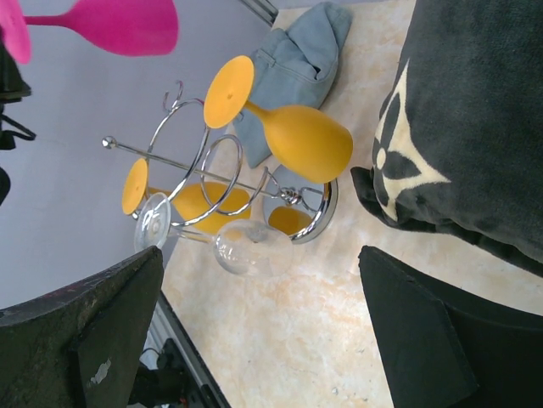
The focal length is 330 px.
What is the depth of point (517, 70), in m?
0.190
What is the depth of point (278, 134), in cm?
36.3
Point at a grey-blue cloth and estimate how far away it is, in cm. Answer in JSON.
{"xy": [294, 61], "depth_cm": 57.2}
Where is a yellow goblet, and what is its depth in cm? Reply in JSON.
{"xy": [308, 142], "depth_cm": 36.9}
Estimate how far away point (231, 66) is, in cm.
33.1
